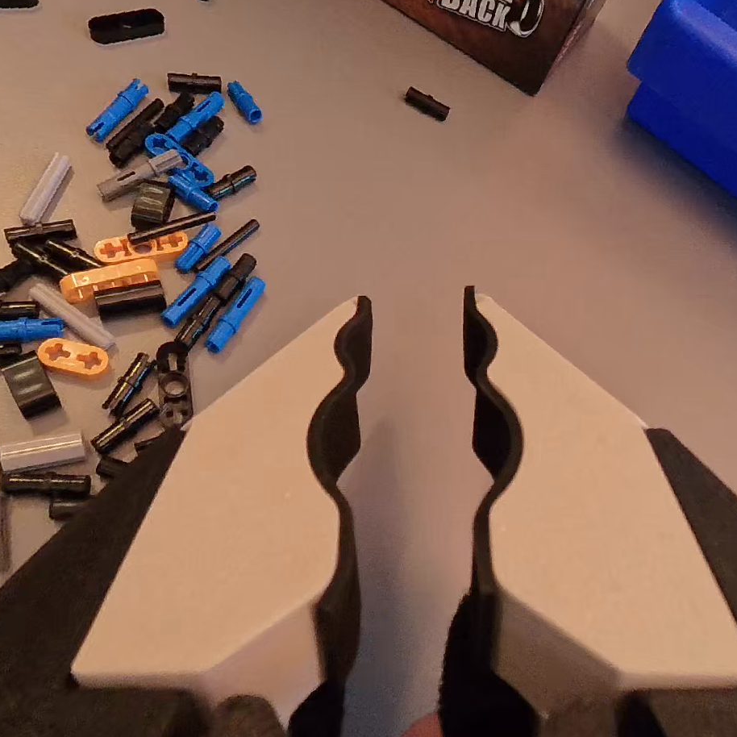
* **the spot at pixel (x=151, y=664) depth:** 0.066 m
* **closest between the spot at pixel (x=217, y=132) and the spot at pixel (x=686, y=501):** the spot at pixel (x=686, y=501)
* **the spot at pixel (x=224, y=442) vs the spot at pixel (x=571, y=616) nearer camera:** the spot at pixel (x=571, y=616)
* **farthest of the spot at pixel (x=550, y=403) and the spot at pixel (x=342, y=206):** the spot at pixel (x=342, y=206)
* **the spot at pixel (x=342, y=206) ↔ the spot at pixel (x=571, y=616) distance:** 0.159 m
